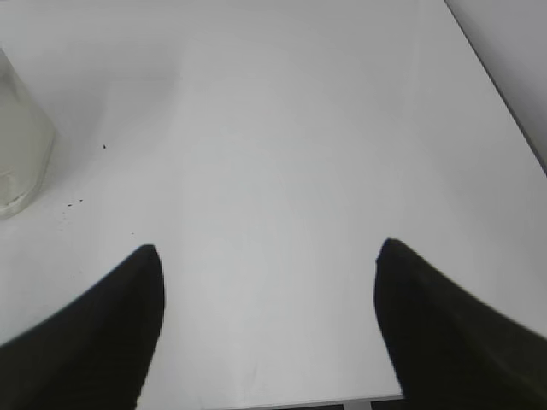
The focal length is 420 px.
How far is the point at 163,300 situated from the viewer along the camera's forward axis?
0.120 meters

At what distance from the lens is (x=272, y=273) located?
1.121ft

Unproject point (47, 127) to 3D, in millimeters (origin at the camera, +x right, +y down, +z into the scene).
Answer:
(-235, -64, 435)

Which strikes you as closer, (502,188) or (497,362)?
(497,362)

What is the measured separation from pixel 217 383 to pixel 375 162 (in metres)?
0.243

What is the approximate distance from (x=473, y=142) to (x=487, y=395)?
1.322ft

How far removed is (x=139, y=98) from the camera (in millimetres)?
488

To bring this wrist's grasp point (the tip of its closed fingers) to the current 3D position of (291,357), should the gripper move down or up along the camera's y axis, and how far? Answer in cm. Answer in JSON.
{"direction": "down", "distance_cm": 9.4}

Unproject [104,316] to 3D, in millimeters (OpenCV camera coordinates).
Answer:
(-33, 25, 83)

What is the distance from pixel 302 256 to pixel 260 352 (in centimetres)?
8.4

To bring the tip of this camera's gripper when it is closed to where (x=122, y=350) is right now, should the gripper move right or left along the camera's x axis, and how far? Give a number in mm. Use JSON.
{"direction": "left", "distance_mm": 32}

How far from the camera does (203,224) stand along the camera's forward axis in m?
0.375

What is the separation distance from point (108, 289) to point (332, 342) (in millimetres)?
244

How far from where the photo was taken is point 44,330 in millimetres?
77

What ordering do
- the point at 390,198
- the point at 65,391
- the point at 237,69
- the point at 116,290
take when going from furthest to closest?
1. the point at 237,69
2. the point at 390,198
3. the point at 116,290
4. the point at 65,391

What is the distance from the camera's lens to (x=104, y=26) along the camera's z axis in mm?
592

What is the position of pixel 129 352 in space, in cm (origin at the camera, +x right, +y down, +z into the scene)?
(-3.3, 3.6, 9.5)

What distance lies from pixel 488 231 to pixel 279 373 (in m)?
0.209

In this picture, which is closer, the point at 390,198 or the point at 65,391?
the point at 65,391

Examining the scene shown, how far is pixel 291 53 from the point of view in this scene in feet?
1.748

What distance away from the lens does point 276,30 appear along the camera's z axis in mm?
567

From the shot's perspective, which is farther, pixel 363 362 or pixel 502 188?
pixel 502 188

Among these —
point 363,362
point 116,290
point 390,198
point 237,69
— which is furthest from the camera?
point 237,69

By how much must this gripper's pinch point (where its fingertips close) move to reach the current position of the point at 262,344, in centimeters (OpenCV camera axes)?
(-0.8, 8.8, 18.6)

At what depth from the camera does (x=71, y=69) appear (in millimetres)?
531

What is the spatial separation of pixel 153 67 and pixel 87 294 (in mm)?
483

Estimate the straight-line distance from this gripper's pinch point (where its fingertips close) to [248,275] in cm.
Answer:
22.6
